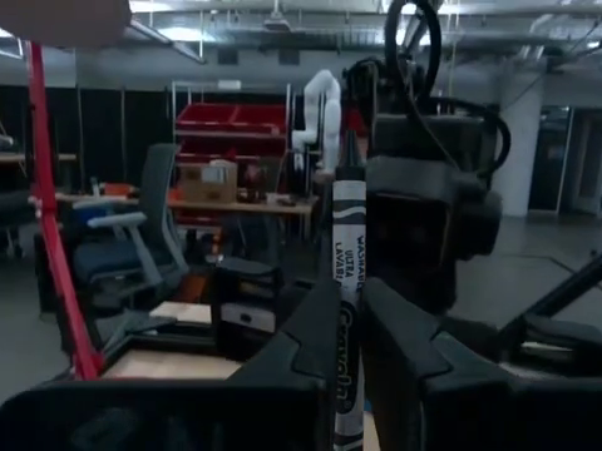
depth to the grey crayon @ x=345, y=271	0.10 meters.
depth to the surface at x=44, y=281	2.77 meters.
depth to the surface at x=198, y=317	0.71 meters.
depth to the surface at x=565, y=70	4.92 meters.
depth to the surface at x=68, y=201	2.66 meters.
